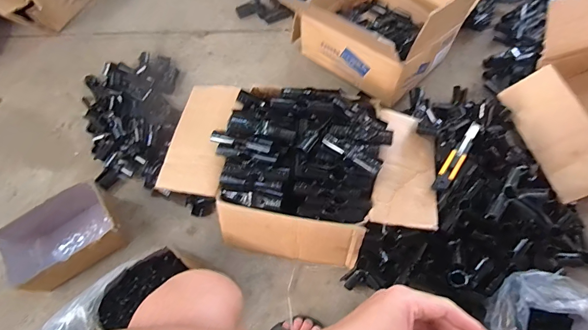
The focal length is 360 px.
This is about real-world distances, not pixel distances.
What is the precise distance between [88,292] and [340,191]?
524 mm

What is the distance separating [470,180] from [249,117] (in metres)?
0.48

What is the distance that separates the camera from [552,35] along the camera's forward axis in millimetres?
813

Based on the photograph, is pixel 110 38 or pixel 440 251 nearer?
pixel 440 251

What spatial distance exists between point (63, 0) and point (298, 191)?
92.7 centimetres

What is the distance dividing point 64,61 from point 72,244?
0.52 metres

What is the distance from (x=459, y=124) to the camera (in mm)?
795

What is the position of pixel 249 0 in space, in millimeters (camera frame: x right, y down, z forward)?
(-131, -507, 1126)

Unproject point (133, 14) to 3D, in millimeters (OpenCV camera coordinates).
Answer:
(-486, -460, 1149)

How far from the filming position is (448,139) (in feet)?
2.54

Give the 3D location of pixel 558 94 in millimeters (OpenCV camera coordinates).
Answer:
(623, -165, 801)

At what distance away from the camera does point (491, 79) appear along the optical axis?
0.98 m

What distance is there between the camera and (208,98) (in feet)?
2.71

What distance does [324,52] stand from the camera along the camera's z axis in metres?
0.93

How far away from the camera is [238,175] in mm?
736

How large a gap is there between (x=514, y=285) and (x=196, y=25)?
1071mm

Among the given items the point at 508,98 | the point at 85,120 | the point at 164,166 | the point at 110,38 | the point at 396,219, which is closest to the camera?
the point at 396,219

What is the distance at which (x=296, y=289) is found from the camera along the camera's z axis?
0.78m

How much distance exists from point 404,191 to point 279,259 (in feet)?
1.03

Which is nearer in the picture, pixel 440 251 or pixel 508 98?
pixel 440 251

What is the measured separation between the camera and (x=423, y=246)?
736 millimetres

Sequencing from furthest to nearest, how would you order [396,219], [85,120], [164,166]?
[85,120]
[164,166]
[396,219]

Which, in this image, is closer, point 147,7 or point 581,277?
point 581,277
